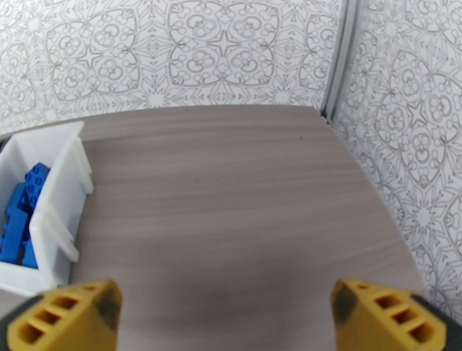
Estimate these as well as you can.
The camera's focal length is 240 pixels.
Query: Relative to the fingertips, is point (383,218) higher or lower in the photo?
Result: higher
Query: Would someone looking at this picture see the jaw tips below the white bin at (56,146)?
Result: yes
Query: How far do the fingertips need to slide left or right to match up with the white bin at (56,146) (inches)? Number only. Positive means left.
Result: +8.0
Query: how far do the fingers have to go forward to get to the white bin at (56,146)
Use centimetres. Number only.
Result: 15.8
